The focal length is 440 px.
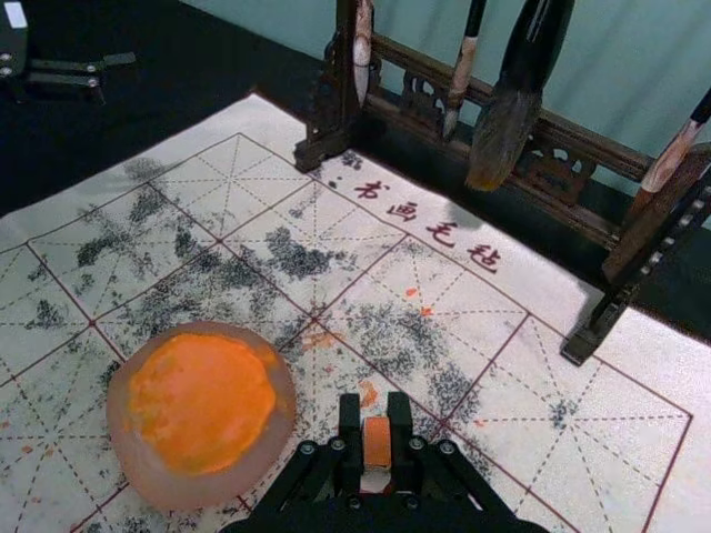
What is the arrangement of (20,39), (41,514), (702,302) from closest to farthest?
(41,514) < (20,39) < (702,302)

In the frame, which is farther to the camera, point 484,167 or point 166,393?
point 484,167

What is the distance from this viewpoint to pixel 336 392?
0.816ft

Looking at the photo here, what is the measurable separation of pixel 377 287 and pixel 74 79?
0.725 ft

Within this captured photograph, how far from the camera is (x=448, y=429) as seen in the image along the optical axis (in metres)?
0.236

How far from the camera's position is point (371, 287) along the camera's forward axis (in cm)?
29.5

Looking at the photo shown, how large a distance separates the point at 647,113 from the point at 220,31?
48.3cm

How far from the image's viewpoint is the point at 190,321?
278mm

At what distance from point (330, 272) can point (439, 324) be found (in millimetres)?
82

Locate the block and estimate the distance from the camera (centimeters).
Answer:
(376, 441), 15.0 centimeters

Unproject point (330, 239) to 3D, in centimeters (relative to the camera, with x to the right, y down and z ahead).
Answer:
(-1.7, -2.0, 32.5)

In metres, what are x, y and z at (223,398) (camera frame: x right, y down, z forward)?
(-0.068, 0.069, 0.230)

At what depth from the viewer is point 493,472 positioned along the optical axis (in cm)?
22.1

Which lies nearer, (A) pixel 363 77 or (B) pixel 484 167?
(B) pixel 484 167

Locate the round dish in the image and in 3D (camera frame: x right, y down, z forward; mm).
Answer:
(286,414), at (-35, 77, 227)

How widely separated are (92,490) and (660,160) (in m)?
0.318

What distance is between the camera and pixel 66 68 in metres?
0.254

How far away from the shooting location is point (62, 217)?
0.334 m

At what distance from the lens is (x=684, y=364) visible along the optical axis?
0.260m
